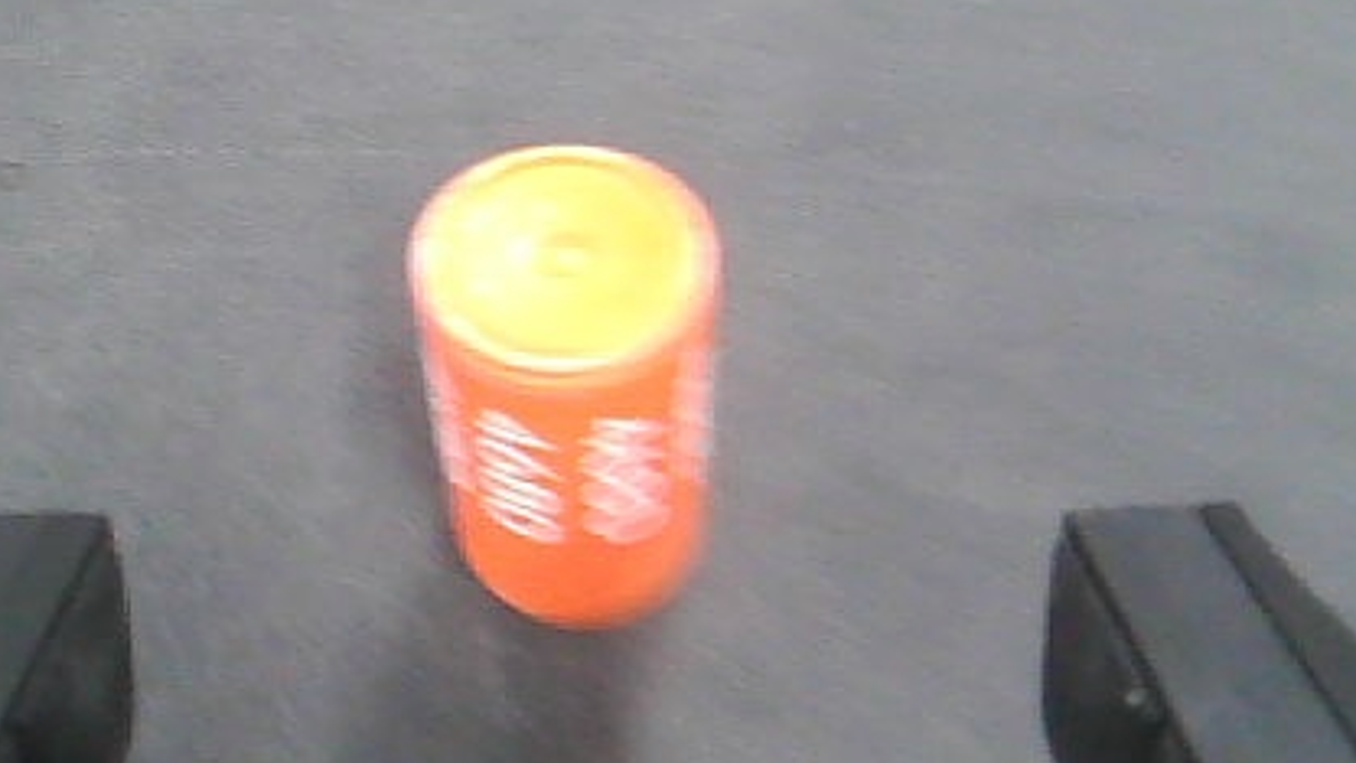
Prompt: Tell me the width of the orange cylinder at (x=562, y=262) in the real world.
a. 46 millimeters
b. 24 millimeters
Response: a. 46 millimeters

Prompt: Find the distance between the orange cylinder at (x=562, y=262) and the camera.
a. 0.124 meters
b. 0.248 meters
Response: b. 0.248 meters

